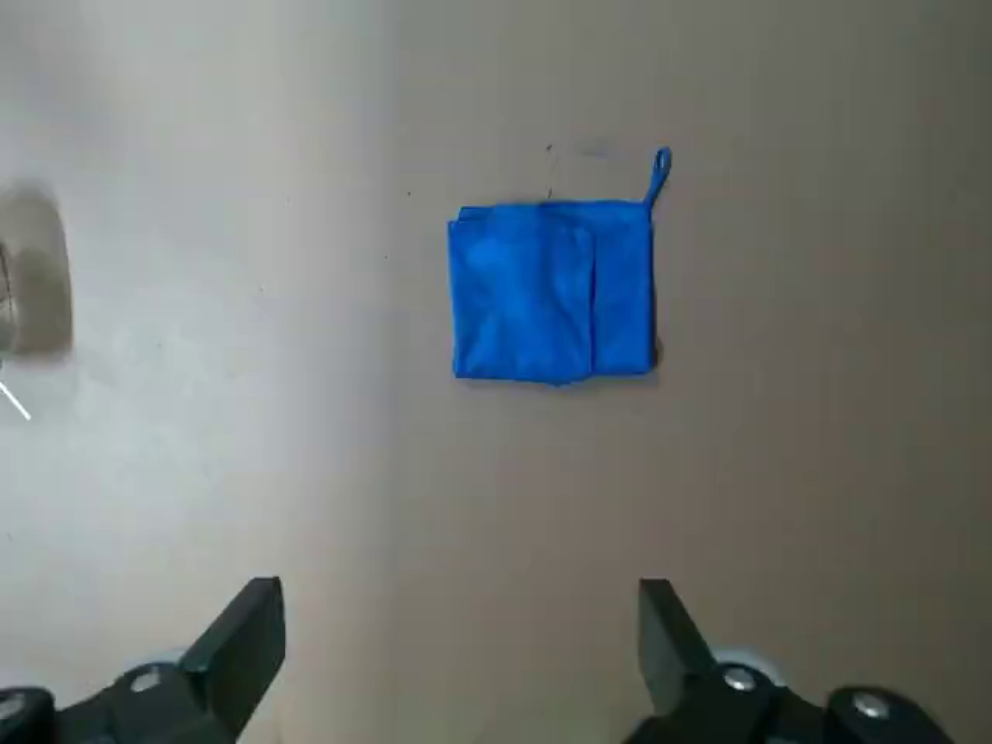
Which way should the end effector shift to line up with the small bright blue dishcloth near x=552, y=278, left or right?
Right.
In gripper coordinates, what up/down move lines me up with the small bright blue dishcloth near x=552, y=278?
9.4 centimetres up.
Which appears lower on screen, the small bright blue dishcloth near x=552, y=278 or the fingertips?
The fingertips.
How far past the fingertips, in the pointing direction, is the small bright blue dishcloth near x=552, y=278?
36.1 centimetres.
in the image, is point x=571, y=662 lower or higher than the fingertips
Lower.
